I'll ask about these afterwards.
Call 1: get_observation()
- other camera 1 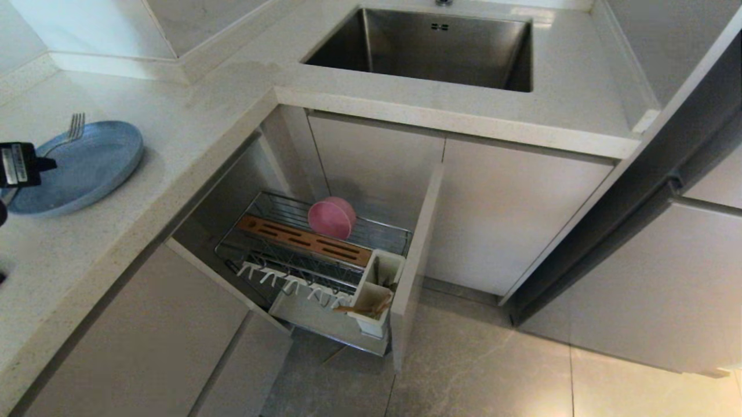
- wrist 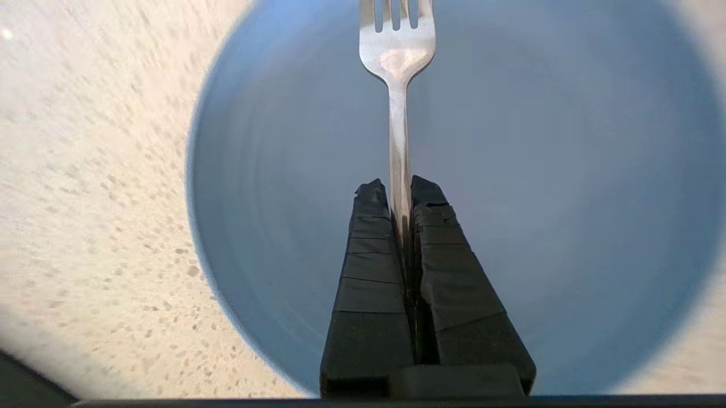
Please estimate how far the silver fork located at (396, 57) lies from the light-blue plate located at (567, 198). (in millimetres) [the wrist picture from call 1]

85 mm

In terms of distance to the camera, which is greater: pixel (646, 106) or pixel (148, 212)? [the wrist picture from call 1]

Pixel (148, 212)

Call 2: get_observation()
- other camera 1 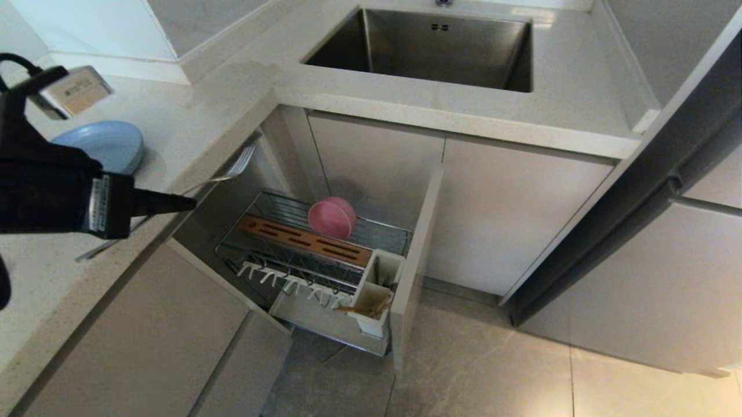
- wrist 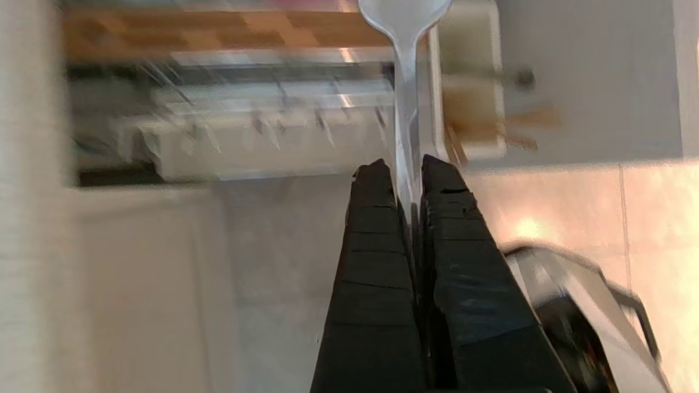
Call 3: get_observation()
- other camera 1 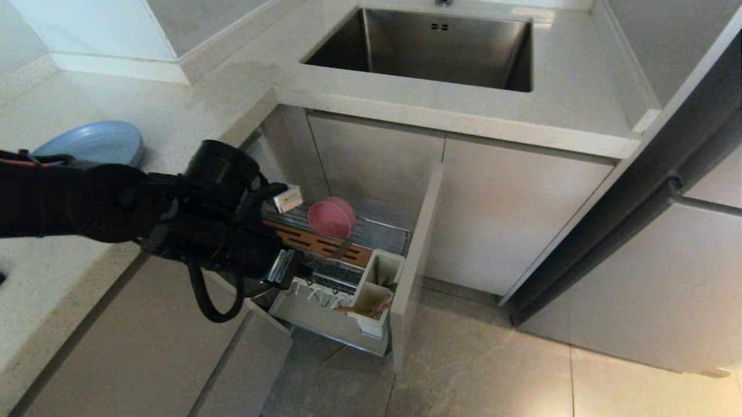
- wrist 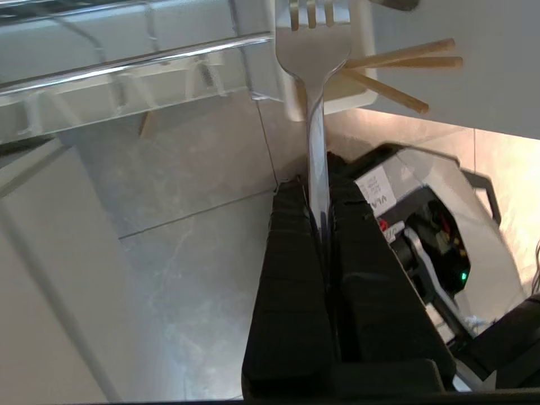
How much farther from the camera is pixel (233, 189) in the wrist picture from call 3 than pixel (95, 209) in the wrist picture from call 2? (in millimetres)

550 mm

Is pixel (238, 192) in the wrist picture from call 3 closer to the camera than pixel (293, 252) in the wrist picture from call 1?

No

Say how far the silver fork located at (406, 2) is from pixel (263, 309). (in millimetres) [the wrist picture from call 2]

986 mm

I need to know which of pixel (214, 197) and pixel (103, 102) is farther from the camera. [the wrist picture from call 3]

Pixel (214, 197)

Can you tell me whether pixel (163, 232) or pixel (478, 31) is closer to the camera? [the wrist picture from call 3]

Pixel (478, 31)

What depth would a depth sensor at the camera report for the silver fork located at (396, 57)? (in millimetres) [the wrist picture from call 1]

131 mm

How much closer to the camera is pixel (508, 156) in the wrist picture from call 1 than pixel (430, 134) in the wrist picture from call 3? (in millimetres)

846 mm

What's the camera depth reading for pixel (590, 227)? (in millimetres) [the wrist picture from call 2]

1135 mm

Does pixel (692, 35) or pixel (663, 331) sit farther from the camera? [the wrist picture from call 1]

Pixel (692, 35)

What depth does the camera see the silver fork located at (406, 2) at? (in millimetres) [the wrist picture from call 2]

130 mm

